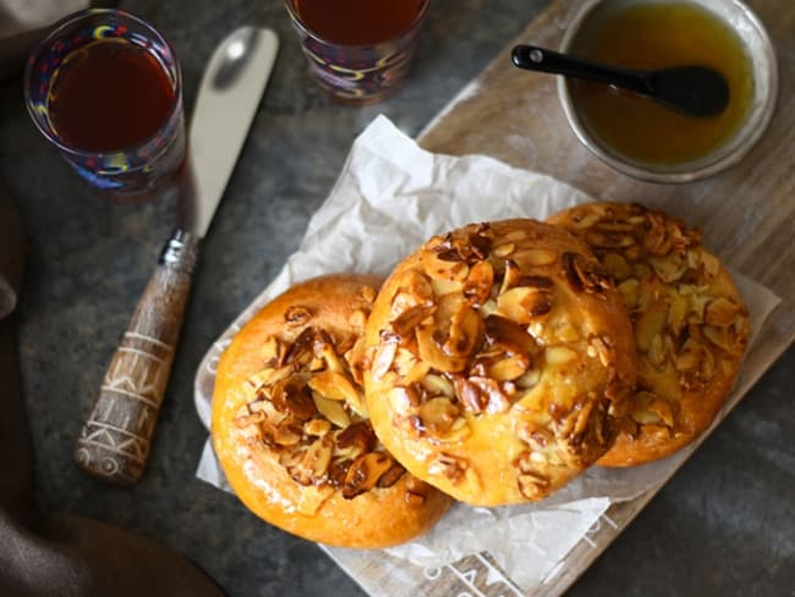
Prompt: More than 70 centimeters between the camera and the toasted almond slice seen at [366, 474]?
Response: No

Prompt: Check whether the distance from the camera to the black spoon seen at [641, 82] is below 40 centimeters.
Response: No

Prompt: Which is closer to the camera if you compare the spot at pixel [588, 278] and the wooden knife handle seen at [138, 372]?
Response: The spot at pixel [588, 278]

